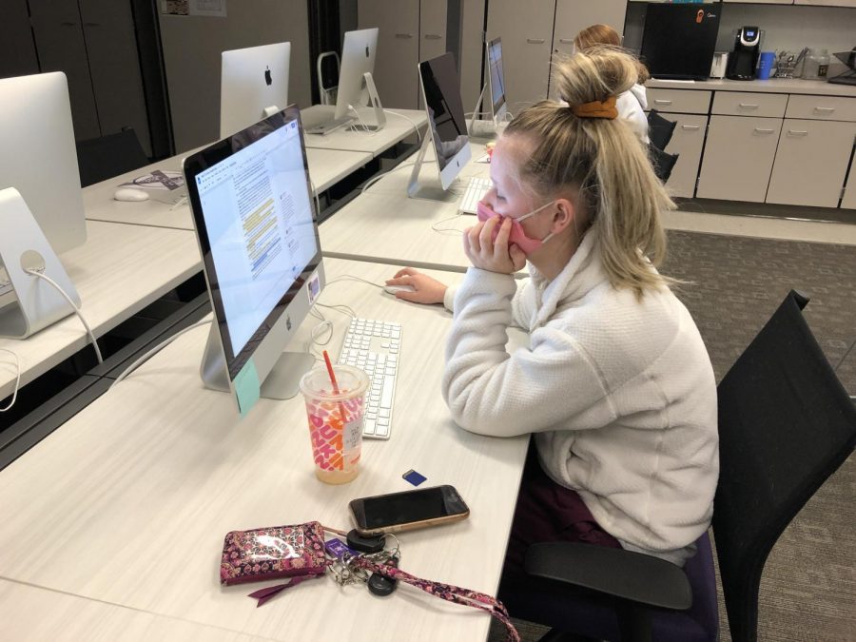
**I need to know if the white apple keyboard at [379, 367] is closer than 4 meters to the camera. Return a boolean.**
true

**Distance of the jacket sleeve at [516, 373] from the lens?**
1.37 meters

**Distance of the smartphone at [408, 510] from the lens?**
1.26 meters

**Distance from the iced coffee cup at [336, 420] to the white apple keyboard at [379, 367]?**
0.31 meters

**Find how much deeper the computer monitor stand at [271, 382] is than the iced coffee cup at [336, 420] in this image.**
0.26 meters

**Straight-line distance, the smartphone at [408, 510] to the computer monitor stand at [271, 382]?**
0.39 meters

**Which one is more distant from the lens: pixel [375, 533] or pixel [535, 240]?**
pixel [535, 240]

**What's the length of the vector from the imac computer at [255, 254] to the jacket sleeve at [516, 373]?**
0.40 meters

